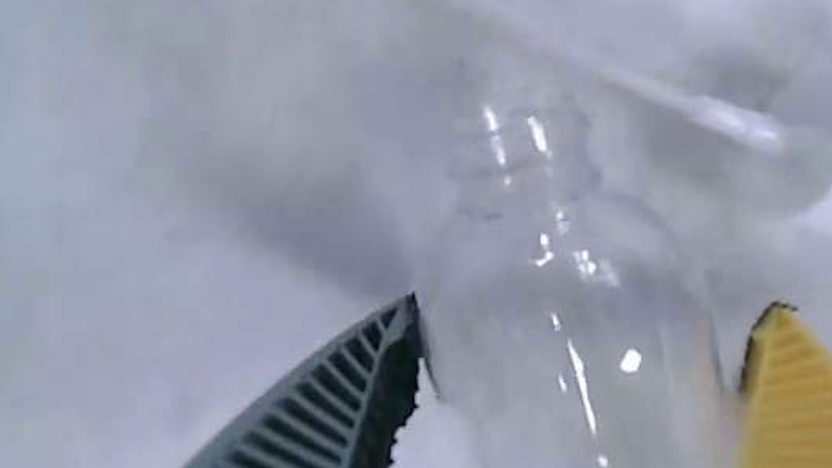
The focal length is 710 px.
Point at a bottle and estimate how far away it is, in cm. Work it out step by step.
Location: (568, 331)
Edge pixels: (427, 347), (707, 310)
Apparent size = √((707 - 427)² + (347 - 310)²) = 282 px
Actual size ≈ 5.0 cm
Depth = focal length · actual size / apparent size = 710 · 5.0 / 282 = 12.6 cm
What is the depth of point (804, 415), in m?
0.094
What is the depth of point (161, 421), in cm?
13.9
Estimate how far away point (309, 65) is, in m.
0.115
